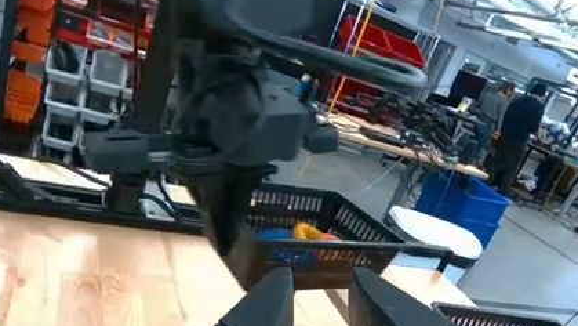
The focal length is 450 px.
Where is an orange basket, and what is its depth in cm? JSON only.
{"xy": [22, 86], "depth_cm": 236.8}
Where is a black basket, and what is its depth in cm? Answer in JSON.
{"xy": [370, 252], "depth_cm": 37.7}
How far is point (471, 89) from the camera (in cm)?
468.3
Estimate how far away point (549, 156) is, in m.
4.938
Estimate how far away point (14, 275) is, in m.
0.511
